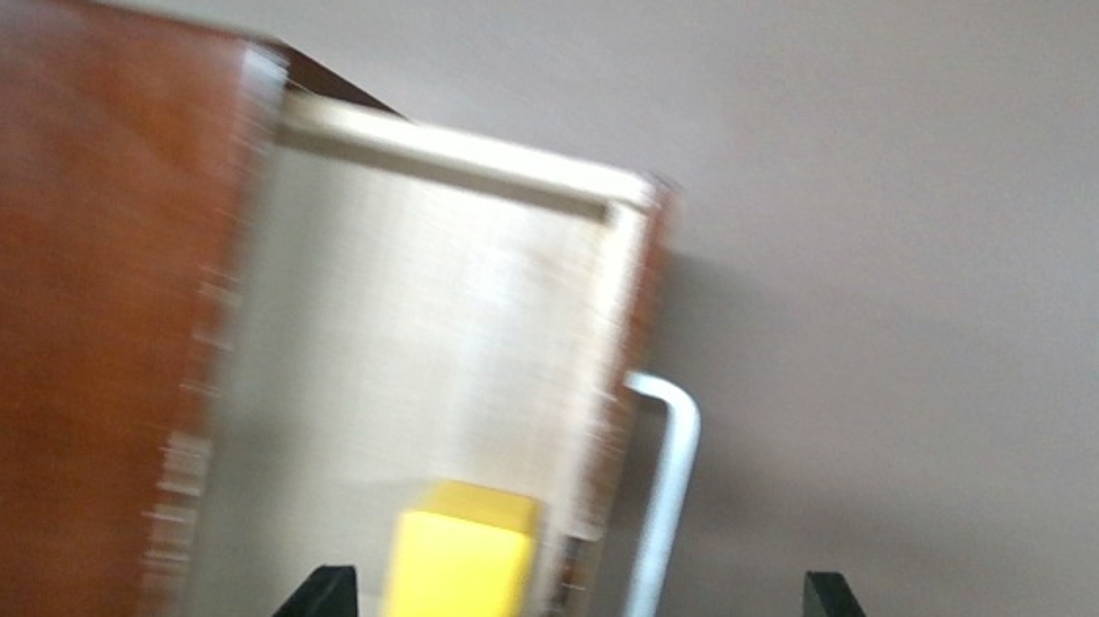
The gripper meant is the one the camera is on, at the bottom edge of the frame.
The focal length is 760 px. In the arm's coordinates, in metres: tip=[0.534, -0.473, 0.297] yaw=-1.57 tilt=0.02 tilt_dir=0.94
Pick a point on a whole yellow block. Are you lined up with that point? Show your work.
Whole yellow block: pixel (463, 561)
Going straight down, the gripper lands at: (610, 434)
Offset right in the picture ≈ -0.061 m
Offset up in the picture ≈ -0.052 m
Picture right, in the arm's axes = (cos(yaw), sin(yaw)) = (cos(-1.57), sin(-1.57)) = (0.001, -1.000)
Picture up, in the arm's axes = (-sin(yaw), cos(yaw)) = (1.000, 0.001)
Move = offset right * picture right + offset up * picture up = -0.061 * (0.001, -1.000) + (-0.052) * (1.000, 0.001) = (-0.052, 0.061) m
Goal = tip + move = (0.534, -0.473) + (-0.052, 0.061) = (0.482, -0.412) m
Distance to move = sqrt((-0.052)^2 + 0.061^2) = 0.080 m
Lined up (within 0.02 m)? 0.080 >= 0.02, so no
